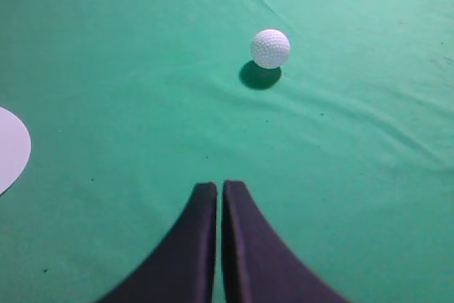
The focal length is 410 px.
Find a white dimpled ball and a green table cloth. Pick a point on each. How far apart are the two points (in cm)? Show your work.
White dimpled ball: pixel (270, 46), depth ≈ 39.9 cm
Green table cloth: pixel (111, 39), depth ≈ 45.3 cm
Gap across the image ≈ 16.9 cm
Depth gap = 45.3 - 39.9 = 5.4 cm
Distance = sqrt(gap across the image^2 + depth gap^2) = sqrt(16.9^2 + 5.4^2) = 17.7 cm
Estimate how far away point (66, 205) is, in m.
0.299
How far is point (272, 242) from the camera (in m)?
0.086
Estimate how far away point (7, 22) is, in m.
0.465
